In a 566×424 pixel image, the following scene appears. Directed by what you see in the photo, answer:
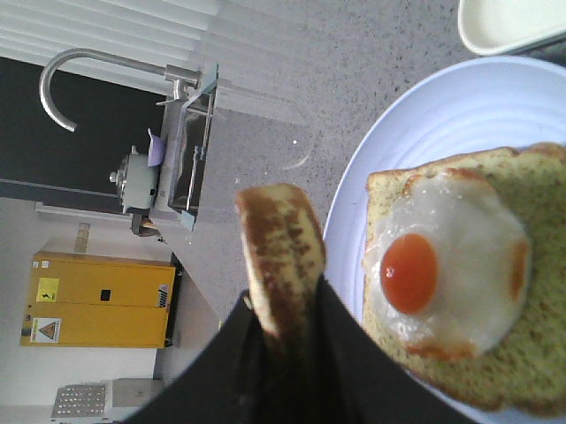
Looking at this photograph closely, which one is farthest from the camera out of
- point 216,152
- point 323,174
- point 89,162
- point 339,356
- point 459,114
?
point 89,162

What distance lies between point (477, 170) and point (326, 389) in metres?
0.142

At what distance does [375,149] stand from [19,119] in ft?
5.904

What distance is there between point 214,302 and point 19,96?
4.811ft

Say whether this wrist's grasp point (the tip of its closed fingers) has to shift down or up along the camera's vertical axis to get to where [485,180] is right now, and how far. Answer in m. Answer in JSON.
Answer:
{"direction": "up", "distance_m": 0.041}

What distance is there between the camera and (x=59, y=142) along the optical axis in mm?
1749

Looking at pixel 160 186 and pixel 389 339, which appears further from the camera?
pixel 160 186

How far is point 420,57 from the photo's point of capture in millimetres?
291

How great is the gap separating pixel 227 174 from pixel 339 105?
37.1cm

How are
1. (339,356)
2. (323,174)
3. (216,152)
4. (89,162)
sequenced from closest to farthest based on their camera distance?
(339,356) → (323,174) → (216,152) → (89,162)

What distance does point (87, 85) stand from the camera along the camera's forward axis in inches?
69.57

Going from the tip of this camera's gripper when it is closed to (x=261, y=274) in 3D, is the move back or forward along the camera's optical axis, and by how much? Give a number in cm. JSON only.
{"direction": "back", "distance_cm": 2.3}

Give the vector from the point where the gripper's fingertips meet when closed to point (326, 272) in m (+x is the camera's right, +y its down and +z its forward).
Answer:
(0.030, 0.019, 0.195)

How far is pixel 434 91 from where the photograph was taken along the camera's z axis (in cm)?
23.1

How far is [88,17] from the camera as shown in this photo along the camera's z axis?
1166mm

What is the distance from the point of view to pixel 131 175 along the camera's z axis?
5.447ft

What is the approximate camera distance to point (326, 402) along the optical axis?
0.291 feet

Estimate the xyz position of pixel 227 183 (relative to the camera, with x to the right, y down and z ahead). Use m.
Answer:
(-0.087, -0.031, 0.718)

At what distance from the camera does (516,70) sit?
18.1 cm

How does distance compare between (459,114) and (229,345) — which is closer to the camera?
(229,345)

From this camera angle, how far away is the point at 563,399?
150 mm

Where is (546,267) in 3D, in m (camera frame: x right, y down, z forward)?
(0.096, 0.024, 0.159)

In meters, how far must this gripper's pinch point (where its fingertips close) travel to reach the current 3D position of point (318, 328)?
0.023

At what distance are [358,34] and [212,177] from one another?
1.667 feet

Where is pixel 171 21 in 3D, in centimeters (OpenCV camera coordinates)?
(-27.7, -45.7, 111.2)

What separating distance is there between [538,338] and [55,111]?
1.130m
